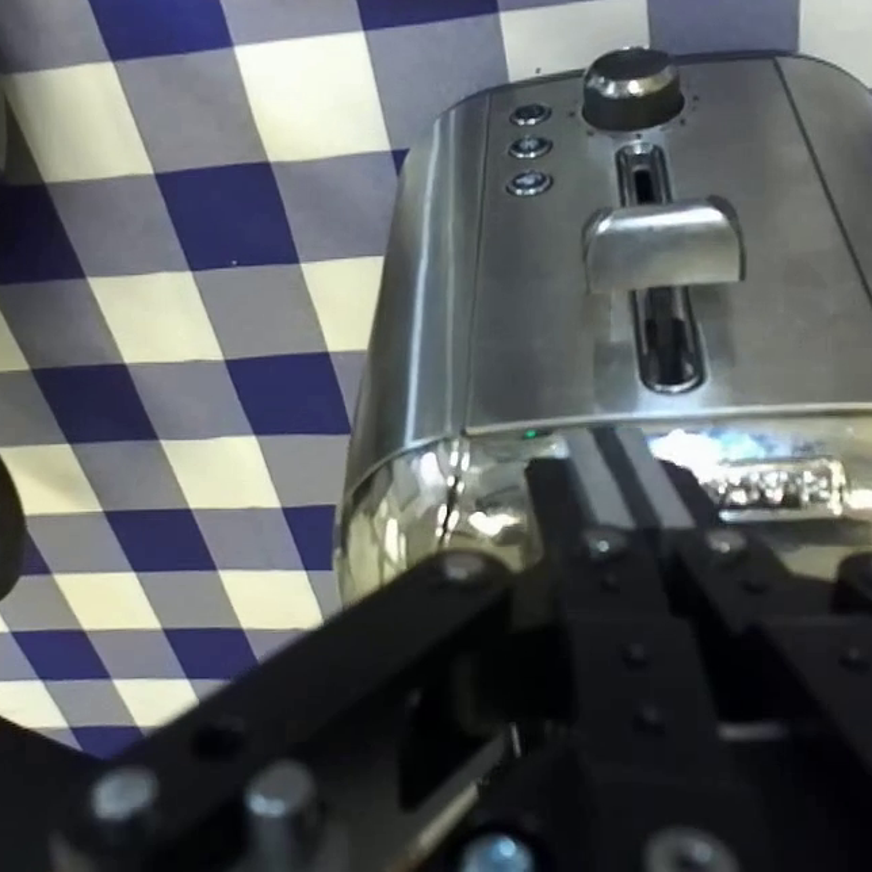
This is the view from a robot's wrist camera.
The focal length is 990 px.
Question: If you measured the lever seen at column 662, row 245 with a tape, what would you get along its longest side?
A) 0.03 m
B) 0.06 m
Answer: A)

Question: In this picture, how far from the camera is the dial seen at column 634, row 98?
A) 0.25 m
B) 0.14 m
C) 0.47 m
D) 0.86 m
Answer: A)

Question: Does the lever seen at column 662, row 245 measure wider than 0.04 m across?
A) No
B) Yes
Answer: A)

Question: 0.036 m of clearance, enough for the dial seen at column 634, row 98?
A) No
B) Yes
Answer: B)

